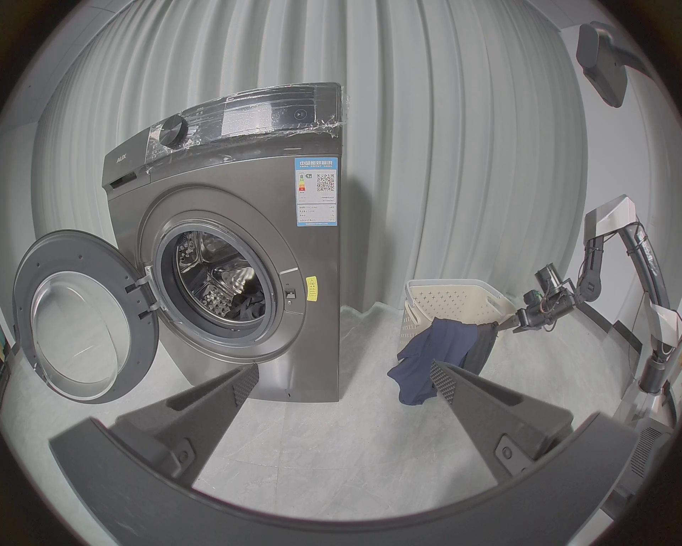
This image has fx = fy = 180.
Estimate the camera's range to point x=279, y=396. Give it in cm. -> 53.1 cm
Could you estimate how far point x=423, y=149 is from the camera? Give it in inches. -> 26.8 in
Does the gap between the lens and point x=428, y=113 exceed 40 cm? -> yes
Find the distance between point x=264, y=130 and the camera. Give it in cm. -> 22.1 cm
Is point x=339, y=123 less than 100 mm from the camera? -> no
